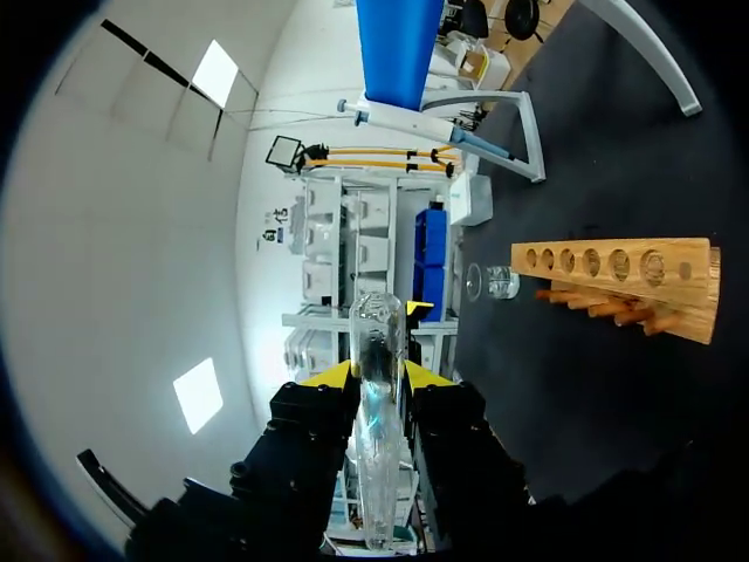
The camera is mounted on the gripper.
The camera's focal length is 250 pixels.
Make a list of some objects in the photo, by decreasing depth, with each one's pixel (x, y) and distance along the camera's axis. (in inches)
- white storage bin: [316, 349], 75.8 in
- metal shelving rack: [332, 319], 74.0 in
- white storage bin: [320, 241], 73.5 in
- white storage bin: [317, 278], 73.0 in
- white storage bin: [364, 285], 71.5 in
- white storage bin: [322, 198], 71.2 in
- blue storage bin: [428, 282], 70.0 in
- white storage bin: [372, 252], 69.6 in
- white storage bin: [371, 210], 68.9 in
- blue storage bin: [430, 242], 68.6 in
- white storage bin: [471, 203], 19.4 in
- clear glass beaker: [497, 282], 15.2 in

